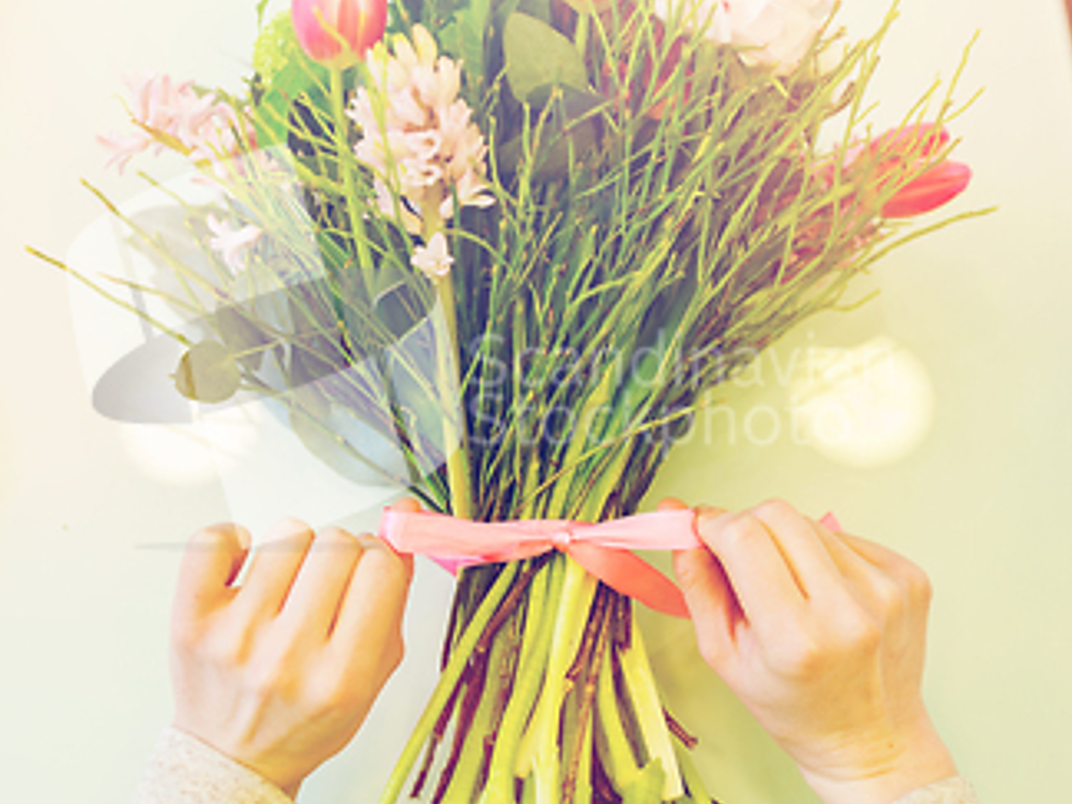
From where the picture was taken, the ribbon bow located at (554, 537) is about 41.9 cm away.
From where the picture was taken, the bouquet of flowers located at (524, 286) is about 40.4 cm away.
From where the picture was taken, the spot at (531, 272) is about 40.5 cm away.
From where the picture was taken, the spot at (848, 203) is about 42.0 cm away.
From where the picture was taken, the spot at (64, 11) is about 57.2 cm away.
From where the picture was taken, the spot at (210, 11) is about 56.9 cm away.
